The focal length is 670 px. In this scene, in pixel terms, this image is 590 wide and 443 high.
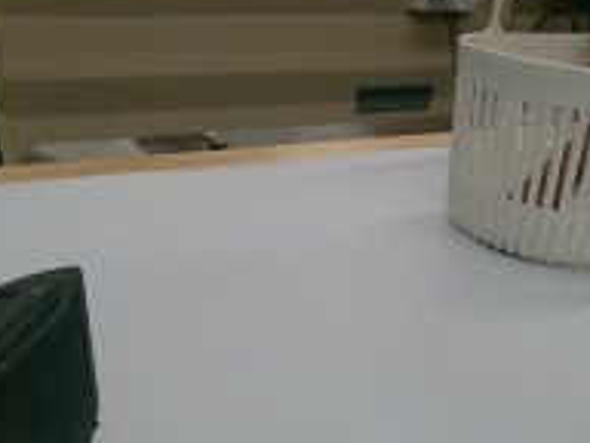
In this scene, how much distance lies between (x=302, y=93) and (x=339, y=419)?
4.594ft

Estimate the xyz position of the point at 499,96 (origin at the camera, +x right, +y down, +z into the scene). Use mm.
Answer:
(100, -61, 323)

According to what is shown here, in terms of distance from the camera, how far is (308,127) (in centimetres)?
158.0

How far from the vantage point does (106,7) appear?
135.1 centimetres

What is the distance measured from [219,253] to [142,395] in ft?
0.377

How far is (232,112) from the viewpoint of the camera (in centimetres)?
154.1

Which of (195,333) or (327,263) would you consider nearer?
(195,333)

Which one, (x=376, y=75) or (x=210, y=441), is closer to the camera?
(x=210, y=441)

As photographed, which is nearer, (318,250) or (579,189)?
(579,189)

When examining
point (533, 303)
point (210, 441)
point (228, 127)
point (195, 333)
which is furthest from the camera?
point (228, 127)

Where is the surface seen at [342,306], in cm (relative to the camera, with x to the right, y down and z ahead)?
(2.2, 3.8, 29.8)

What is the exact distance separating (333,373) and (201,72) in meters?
1.297

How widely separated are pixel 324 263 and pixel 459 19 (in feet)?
4.758

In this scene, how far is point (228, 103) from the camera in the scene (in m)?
1.527

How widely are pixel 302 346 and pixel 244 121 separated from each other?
1327 millimetres

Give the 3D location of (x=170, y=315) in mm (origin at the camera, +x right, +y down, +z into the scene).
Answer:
(-53, 40, 288)

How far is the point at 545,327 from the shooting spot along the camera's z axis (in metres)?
0.284

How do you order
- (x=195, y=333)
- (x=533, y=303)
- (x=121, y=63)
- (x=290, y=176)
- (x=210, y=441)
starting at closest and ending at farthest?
(x=210, y=441) → (x=195, y=333) → (x=533, y=303) → (x=290, y=176) → (x=121, y=63)

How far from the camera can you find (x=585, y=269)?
0.335 meters

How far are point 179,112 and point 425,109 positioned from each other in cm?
62.4

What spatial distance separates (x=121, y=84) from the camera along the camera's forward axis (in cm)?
142.8

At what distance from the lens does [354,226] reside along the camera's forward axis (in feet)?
1.247

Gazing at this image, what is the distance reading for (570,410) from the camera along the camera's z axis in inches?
9.18
